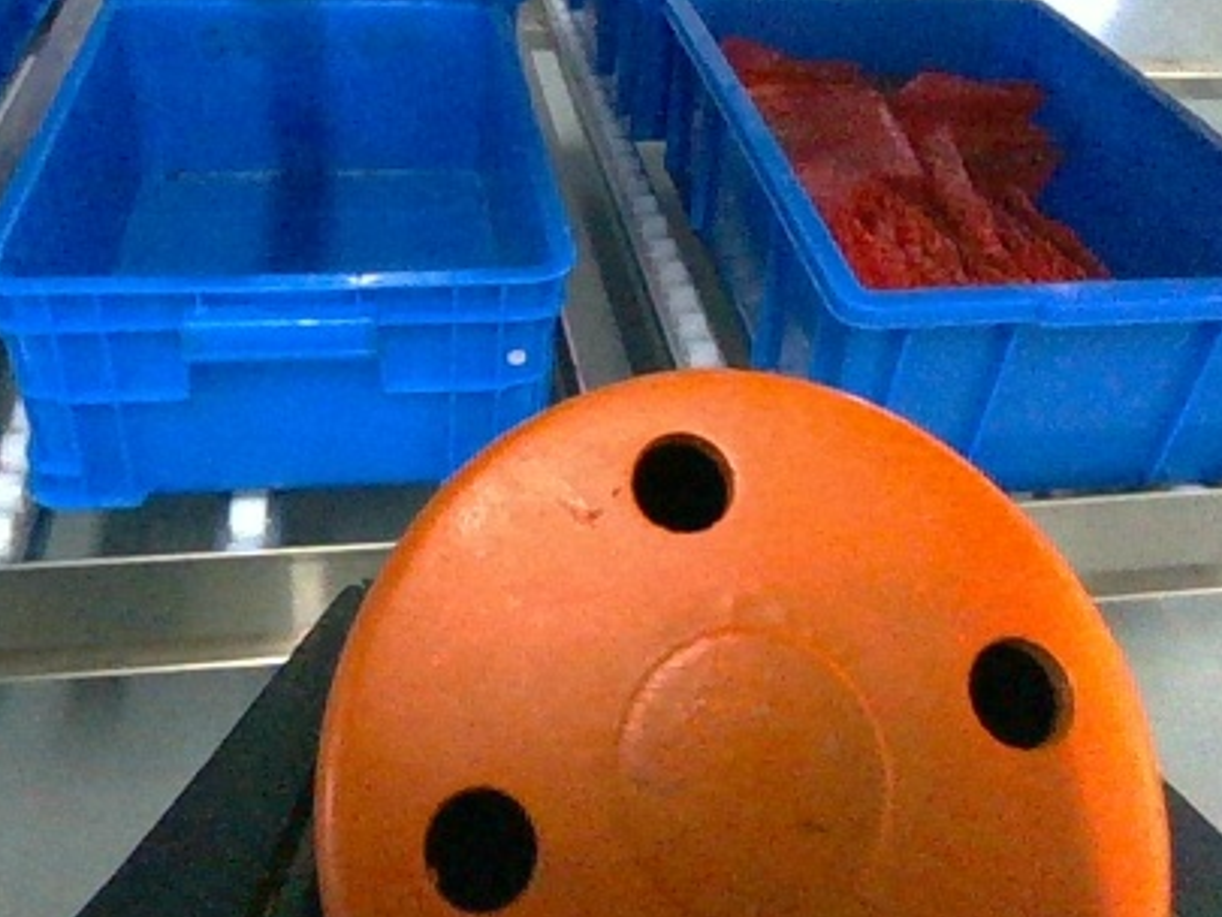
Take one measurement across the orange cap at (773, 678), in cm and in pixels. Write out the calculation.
Physical span ≈ 4.5 cm
Edge pixels: (333, 678), (1132, 678)
Span in pixels = 1132 - 333 = 799 px
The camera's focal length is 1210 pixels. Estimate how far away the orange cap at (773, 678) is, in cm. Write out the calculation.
Distance from the camera = focal length * physical span / span in pixels = 1210 * 4.5 / 799 = 6.8 cm
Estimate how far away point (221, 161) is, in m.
1.053
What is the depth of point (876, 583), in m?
0.067
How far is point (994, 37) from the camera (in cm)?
111.6
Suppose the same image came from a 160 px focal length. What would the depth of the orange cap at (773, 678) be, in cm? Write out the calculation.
Distance from the camera = focal length * physical span / span in pixels = 160 * 4.5 / 799 = 0.9 cm
